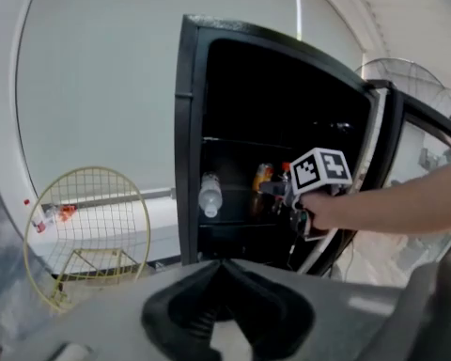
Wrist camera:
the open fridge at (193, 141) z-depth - 18.5 centimeters
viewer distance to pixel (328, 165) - 21.4 centimeters
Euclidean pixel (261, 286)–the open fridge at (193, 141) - 17.5 centimeters
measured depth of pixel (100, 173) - 55.0 centimeters
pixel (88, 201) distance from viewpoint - 57.0 centimeters
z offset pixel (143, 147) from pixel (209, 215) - 27.5 centimeters
